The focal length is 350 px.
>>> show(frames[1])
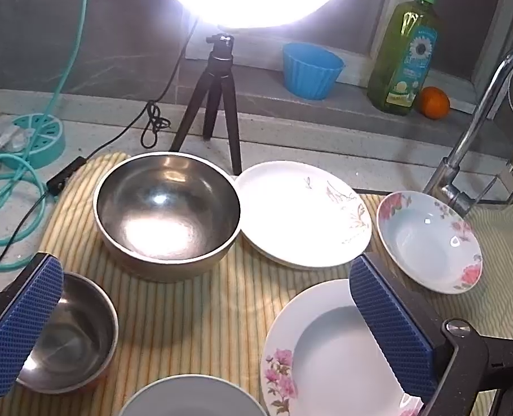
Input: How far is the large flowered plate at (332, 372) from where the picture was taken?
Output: approximately 31.0 centimetres
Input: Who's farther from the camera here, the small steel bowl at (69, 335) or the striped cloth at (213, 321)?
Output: the striped cloth
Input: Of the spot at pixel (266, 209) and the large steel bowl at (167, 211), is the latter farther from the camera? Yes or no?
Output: no
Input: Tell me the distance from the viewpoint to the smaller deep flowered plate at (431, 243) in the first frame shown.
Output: approximately 46.1 centimetres
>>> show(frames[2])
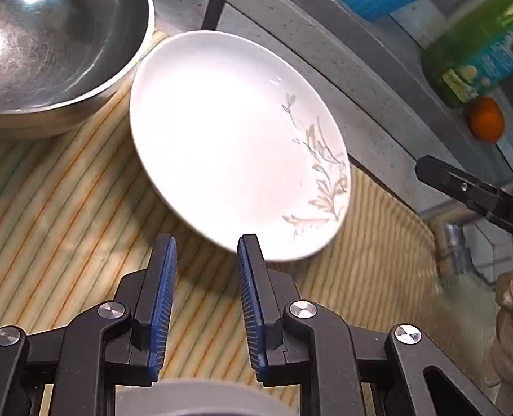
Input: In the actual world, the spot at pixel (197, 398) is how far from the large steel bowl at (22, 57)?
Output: approximately 21.4 centimetres
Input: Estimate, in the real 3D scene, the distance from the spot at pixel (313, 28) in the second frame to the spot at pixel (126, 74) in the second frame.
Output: approximately 29.7 centimetres
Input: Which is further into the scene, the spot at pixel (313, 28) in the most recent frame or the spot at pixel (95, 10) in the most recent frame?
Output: the spot at pixel (313, 28) in the most recent frame
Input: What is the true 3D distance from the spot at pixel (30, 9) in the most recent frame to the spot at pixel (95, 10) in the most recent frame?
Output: approximately 4.4 centimetres
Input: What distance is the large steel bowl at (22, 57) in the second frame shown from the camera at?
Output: approximately 15.5 centimetres
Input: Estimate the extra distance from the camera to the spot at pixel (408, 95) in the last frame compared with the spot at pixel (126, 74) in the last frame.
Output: approximately 27.1 centimetres
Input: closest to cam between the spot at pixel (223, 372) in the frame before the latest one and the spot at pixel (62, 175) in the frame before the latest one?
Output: the spot at pixel (223, 372) in the frame before the latest one
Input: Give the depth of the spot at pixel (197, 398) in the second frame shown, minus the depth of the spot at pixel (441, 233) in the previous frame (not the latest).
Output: -31.4 centimetres
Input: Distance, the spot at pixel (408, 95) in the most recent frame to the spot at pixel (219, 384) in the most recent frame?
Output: approximately 40.6 centimetres
